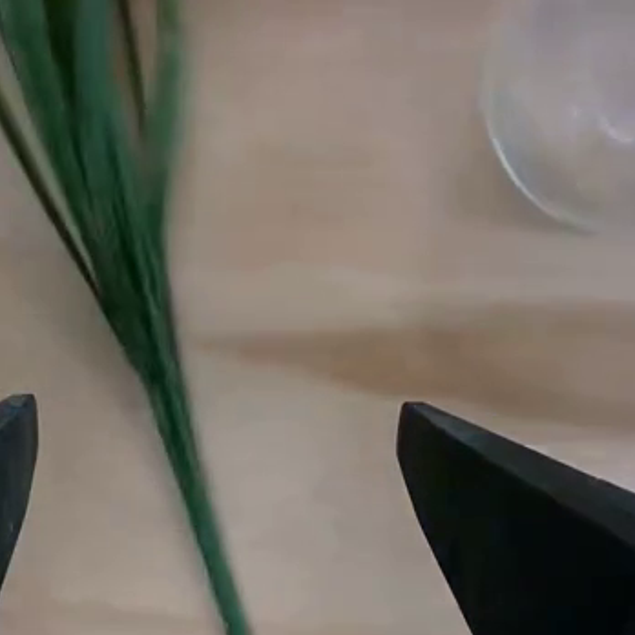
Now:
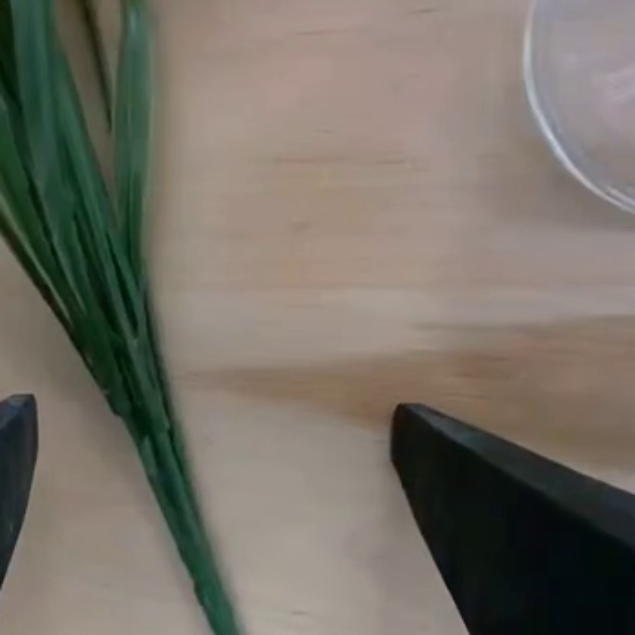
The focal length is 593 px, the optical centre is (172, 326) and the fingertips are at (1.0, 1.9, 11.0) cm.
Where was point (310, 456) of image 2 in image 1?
[300, 413]
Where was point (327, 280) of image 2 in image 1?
[318, 263]
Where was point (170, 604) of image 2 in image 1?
[170, 546]
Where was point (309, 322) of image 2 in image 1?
[302, 298]
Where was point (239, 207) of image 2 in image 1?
[247, 197]
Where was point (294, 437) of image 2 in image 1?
[287, 395]
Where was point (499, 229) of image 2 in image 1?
[455, 225]
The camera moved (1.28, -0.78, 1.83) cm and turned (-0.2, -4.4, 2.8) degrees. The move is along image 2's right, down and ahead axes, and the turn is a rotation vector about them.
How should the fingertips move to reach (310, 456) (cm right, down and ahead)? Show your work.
Match in image 1: (300, 413)
Lens distortion: small
Without the rotation = (300, 413) rotated by (0.2, 4.4, -2.8) degrees = (353, 405)
Disparity in y = 405 - 456 = -51 px
Pixels from centre = 405 - 326 = 79 px
Depth = (focal length * move down - pixels from centre * move ahead) / disparity = (593 * (-0.78) - 79 * 1.83) / (-51) = (-462.54 - 144.57) / (-51) = -607.11 / (-51) = 11.9 cm
Right of the camera = (x - centre x) * depth / focal length = (310 - 172) * 11.9 / 593 = 2.8 cm
Down from the camera = (y - centre y) * depth / focal length = (456 - 326) * 11.9 / 593 = 2.6 cm
From the fingertips = (right, down, depth) - fingertips = (2.8, 2.6, 11.9) - (1.0, 1.9, 11.0) = (1.8, 0.7, 0.9) cm
Would the fingertips close on that exact spot? maybe
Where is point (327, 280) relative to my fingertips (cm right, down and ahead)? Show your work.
Match in image 1: (318, 263)
Lens distortion: small
Without the rotation = (318, 263) rotated by (0.2, 4.4, -2.8) degrees = (364, 251)
Disparity in x = 364 - 327 = 37 px
Pixels from centre = 364 - 172 = 192 px
Depth = (focal length * move right - pixels from centre * move ahead) / disparity = (593 * 1.28 - 192 * 1.83) / 37 = (759.04 - 351.36) / 37 = 407.68 / 37 = 11.0 cm
Right of the camera = (x - centre x) * depth / focal length = (327 - 172) * 11.0 / 593 = 2.9 cm
Down from the camera = (y - centre y) * depth / focal length = (280 - 326) * 11.0 / 593 = -0.9 cm
From the fingertips = (right, down, depth) - fingertips = (2.9, -0.9, 11.0) - (1.0, 1.9, 11.0) = (1.9, -2.8, 0.0) cm
Would the fingertips close on that exact spot? no
